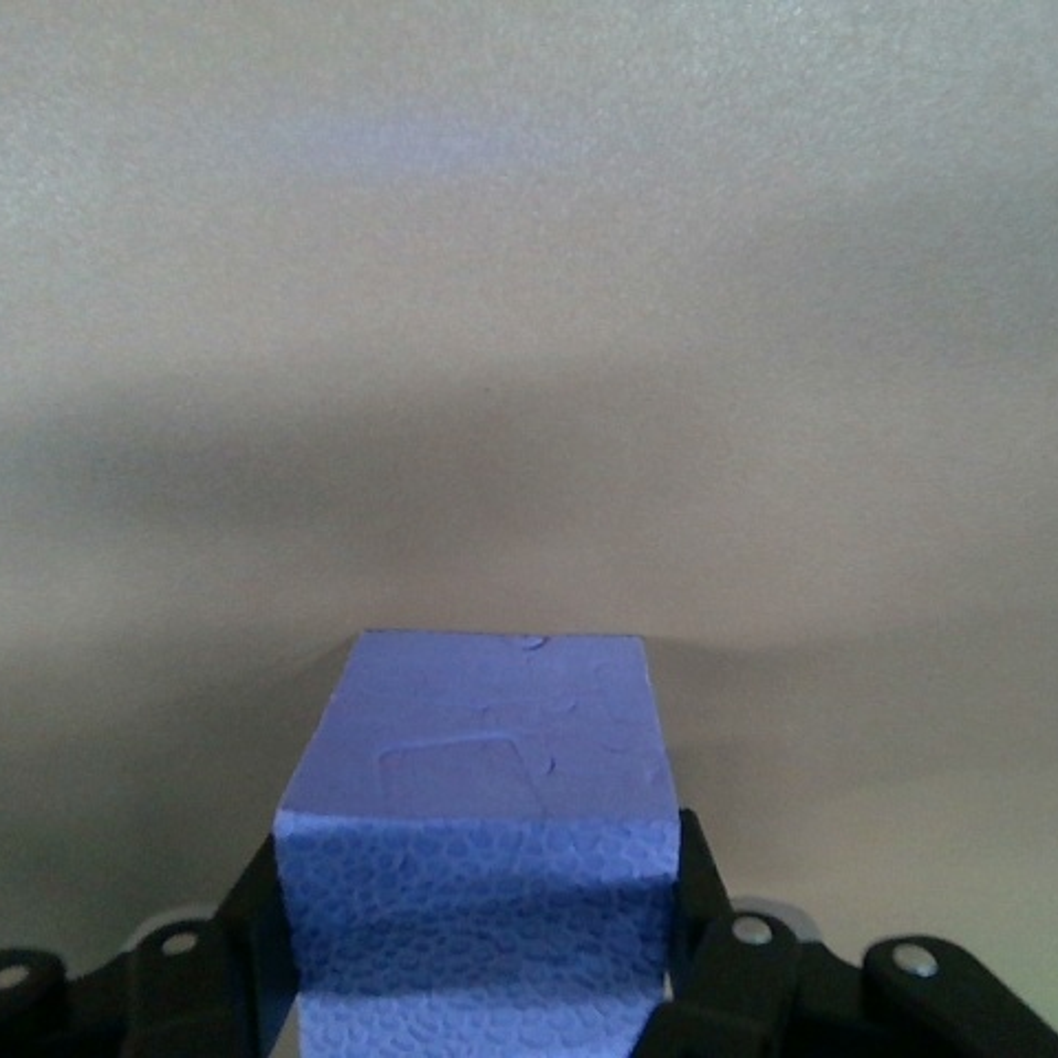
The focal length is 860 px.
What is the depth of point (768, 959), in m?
0.11
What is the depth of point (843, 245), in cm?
14.8
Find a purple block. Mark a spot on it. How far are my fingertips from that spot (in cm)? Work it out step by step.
Where the fingertips would meet: pixel (488, 843), depth ~ 16.4 cm
Purple block: pixel (479, 814), depth ~ 12.2 cm
Forward = object depth - fingertip depth = 12.2 - 16.4 = -4.2 cm
Right of the fingertips ~ 0.1 cm
Down from the fingertips ~ -1.9 cm
Distance = sqrt(forward**2 + right**2 + down**2) = sqrt((-4.2)**2 + 0.1**2 + (-1.9)**2) = 4.6 cm
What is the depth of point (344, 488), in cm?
16.3
